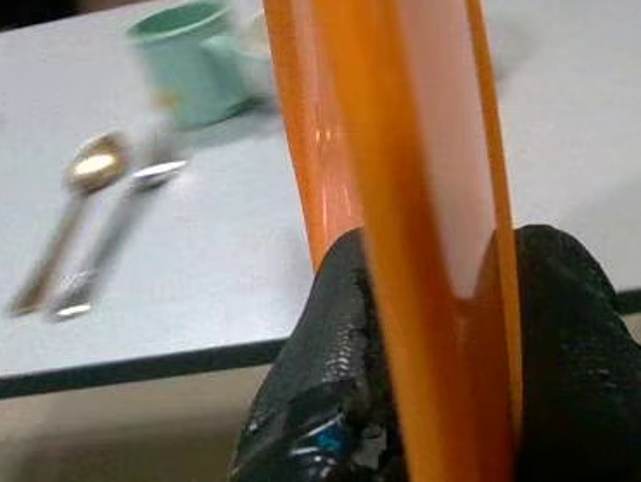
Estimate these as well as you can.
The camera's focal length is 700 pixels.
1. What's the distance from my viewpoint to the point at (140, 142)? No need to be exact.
560 mm
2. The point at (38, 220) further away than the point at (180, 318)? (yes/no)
yes
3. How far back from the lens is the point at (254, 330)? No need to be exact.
347 mm
